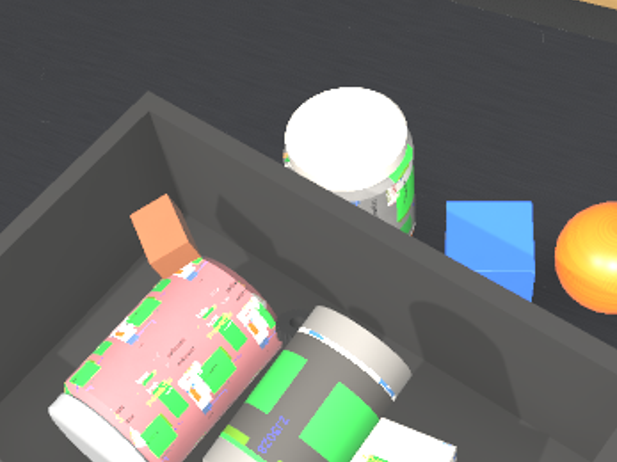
Pixel (63, 400) — depth?
(1) 350 millimetres
(2) 633 millimetres
-> (2)
Let me know the depth of the cube @ (495, 242).
(1) 987 millimetres
(2) 697 millimetres
-> (2)
Now find how far the jar @ (356, 151) is from pixel (214, 292).
(1) 71 millimetres
(2) 237 millimetres
(3) 434 millimetres
(4) 129 millimetres
-> (4)
Of pixel (461, 137) and the jar @ (356, 151), is the latter farther from the camera?
(1) No
(2) Yes
-> (1)
Tell me how far into the scene pixel (461, 223) sits, measured from the camera.
(1) 1361 millimetres
(2) 5027 millimetres
(3) 708 millimetres
(4) 2616 millimetres
-> (3)
